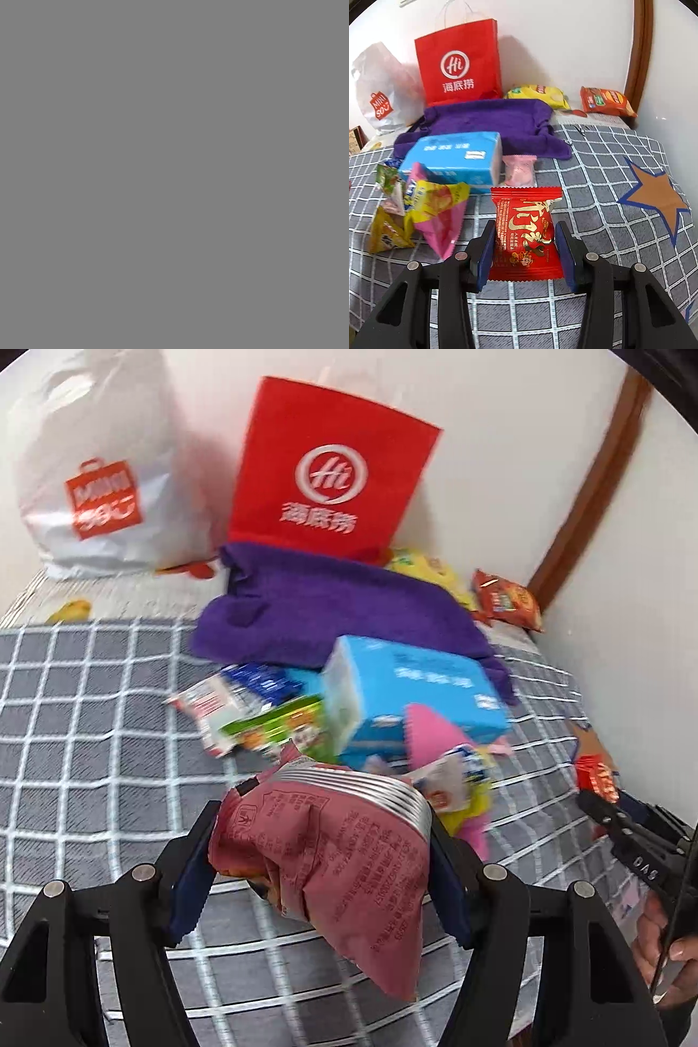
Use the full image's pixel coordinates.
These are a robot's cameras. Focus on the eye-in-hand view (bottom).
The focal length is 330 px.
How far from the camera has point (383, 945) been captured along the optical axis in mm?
71

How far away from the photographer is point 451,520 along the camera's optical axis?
55.1cm

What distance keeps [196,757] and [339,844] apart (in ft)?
0.554

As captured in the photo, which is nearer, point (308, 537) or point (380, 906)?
point (380, 906)

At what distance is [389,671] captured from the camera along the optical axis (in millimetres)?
257

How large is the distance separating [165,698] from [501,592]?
63.0cm

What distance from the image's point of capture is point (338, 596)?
0.424 metres

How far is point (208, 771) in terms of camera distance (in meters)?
0.211

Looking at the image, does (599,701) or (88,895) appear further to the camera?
(599,701)

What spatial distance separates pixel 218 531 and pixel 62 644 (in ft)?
0.933

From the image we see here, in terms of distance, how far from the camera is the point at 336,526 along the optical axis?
0.405 meters

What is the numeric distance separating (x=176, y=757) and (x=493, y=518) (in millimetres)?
690

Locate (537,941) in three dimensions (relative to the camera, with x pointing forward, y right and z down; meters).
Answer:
(0.197, 0.177, 0.209)

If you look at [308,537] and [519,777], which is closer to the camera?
[519,777]

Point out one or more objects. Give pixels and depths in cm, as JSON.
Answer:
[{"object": "maroon snack bag", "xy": [324, 849], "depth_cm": 8.4}]

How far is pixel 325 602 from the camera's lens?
0.403m

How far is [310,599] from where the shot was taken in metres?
0.399

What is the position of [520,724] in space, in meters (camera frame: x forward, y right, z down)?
(0.385, 0.222, 0.031)
